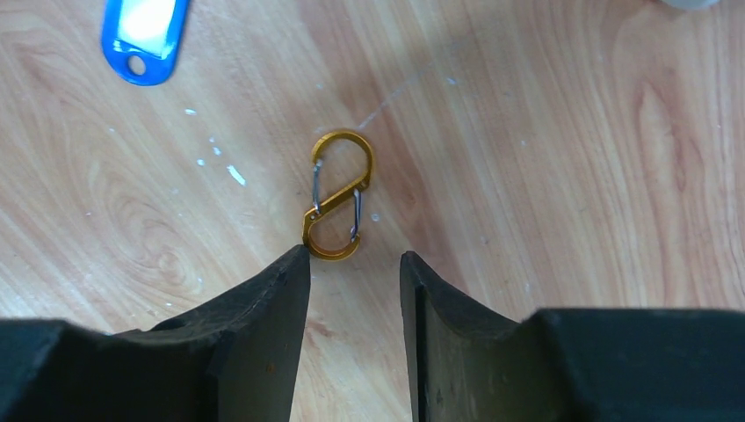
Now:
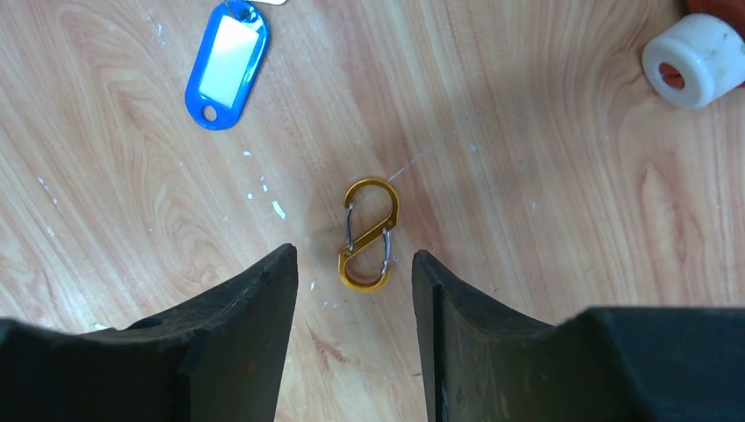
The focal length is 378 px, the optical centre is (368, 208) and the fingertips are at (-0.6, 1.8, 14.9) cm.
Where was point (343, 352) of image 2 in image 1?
[327, 326]
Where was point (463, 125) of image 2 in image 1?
[438, 55]
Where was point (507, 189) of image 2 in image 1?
[492, 127]
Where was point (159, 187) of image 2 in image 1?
[90, 162]
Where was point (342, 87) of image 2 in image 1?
[293, 20]
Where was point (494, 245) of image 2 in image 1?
[482, 192]
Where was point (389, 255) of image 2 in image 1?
[360, 219]
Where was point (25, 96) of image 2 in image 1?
out of view
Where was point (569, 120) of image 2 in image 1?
[558, 40]
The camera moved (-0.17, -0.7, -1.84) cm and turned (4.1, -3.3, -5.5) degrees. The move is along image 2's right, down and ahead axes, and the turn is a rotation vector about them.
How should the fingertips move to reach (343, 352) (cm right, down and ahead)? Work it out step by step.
Same point in image 1: (327, 326)
Lens distortion: small
Corrected for the turn = (327, 326) rotated by (-4.1, 3.3, 5.5) degrees = (336, 352)
Parallax in x = 336 − 343 = -7 px, too small to triangulate
Depth ≈ 18.3 cm
Right of the camera = (x − centre x) × depth / focal length = (343 − 368) × 18.3 / 378 = -1.2 cm
Down from the camera = (y − centre y) × depth / focal length = (352 − 208) × 18.3 / 378 = 7.0 cm
Offset = (right, down, depth) − fingertips = (-1.2, 7.0, 18.3) − (-0.6, 1.8, 14.9) = (-0.6, 5.2, 3.4) cm
Between the fingers? no
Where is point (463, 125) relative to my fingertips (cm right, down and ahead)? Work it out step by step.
Same point in image 1: (438, 55)
Lens distortion: small
Corrected for the turn = (438, 55) rotated by (-4.1, 3.3, 5.5) degrees = (472, 92)
Parallax in y = 92 − 125 = -33 px
Pixels from centre = 92 − 208 = -116 px
Depth = (focal length × move down − pixels from centre × move ahead) / parallax = (378 × (-0.7) − (-116) × (-1.84)) / (-33) = (-264.6 − 213.44) / (-33) = -478.04 / (-33) = 14.5 cm
Right of the camera = (x − centre x) × depth / focal length = (463 − 368) × 14.5 / 378 = 3.6 cm
Down from the camera = (y − centre y) × depth / focal length = (125 − 208) × 14.5 / 378 = -3.2 cm
Offset = (right, down, depth) − fingertips = (3.6, -3.2, 14.5) − (-0.6, 1.8, 14.9) = (4.2, -5.0, -0.4) cm
Between the fingers? no
